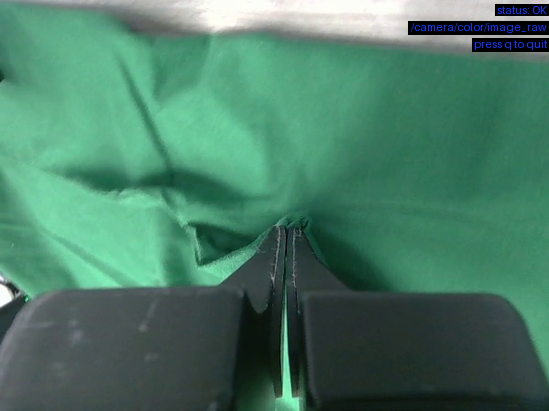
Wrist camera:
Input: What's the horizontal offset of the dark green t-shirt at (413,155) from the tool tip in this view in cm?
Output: right by 4.6 centimetres
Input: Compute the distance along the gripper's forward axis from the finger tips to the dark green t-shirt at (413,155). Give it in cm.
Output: 1.2 centimetres
